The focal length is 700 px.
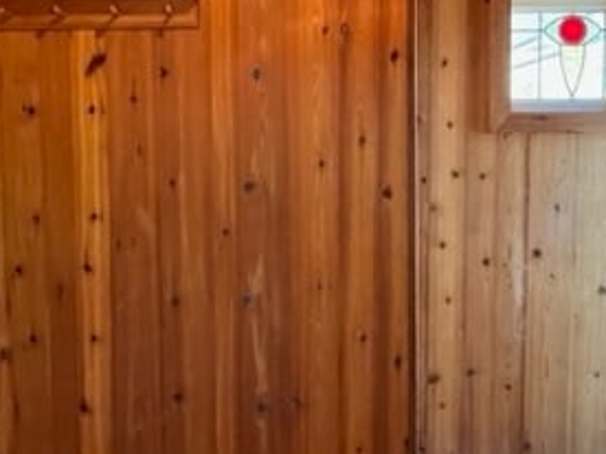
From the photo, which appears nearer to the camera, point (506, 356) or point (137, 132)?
point (137, 132)

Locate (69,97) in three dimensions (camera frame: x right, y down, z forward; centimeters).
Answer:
(-69, -39, 204)

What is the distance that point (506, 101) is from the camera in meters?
2.48

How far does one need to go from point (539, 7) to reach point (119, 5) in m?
1.50

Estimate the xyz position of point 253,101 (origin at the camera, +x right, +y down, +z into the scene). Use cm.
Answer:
(-15, -38, 205)

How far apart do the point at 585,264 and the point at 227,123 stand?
4.68ft

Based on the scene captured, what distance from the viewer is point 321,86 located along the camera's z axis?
6.70 ft

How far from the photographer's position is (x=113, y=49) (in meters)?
2.02

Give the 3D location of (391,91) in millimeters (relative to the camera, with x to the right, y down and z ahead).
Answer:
(263, -407, 2040)

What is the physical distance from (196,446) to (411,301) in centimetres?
78

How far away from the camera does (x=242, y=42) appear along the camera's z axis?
2.02 m

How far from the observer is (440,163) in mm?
2532

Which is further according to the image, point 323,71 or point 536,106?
point 536,106

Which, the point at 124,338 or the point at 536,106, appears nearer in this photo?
the point at 124,338

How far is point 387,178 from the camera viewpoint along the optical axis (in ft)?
6.81

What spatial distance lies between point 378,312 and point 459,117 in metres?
0.83

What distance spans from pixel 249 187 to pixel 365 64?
0.50 meters

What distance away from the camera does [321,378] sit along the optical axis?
215cm

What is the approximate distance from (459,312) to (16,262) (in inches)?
60.2

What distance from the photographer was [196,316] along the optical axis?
6.98ft

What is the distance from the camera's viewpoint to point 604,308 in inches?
102
